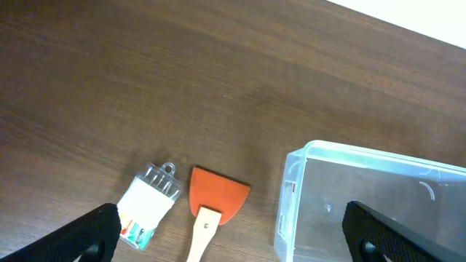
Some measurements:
planar fingertip move to the wooden handle near (206, 224) = Left by 0.041 metres / down by 0.210 metres
the wooden handle near (206, 224) ahead of fingertips along the gripper's pointing direction = 0.186 metres
